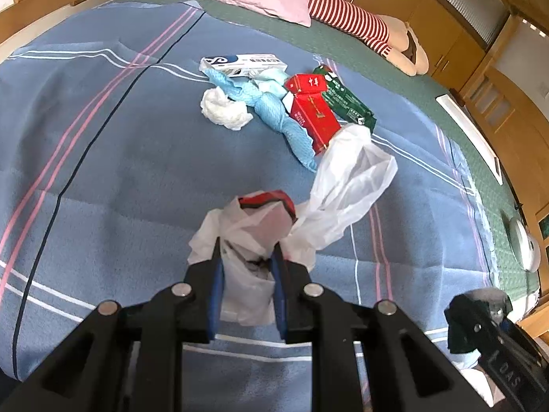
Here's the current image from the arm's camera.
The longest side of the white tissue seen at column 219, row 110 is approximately 5.8 centimeters.
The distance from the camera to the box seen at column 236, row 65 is 31.6 centimeters.
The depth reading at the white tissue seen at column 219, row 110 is 25.6 centimeters.
